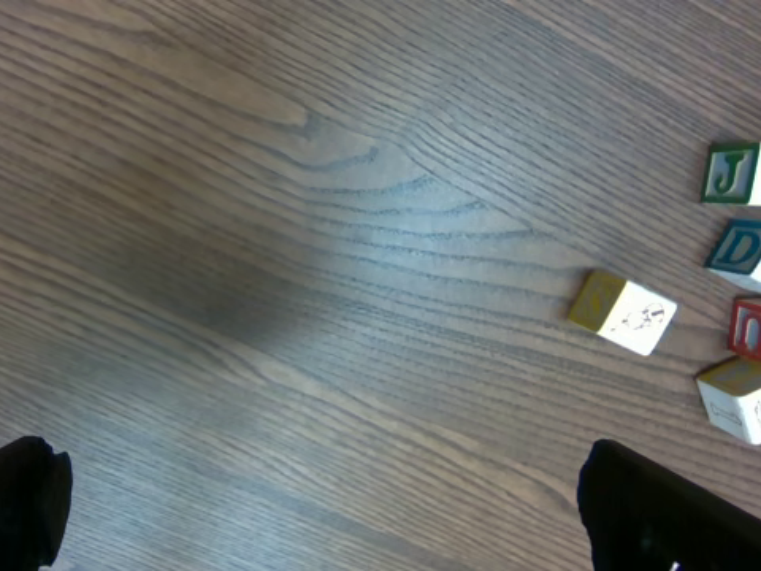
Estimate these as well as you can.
Looking at the animal cube at (619, 310), how wide is it? Tell me briefly.
Maybe 2.9 cm.

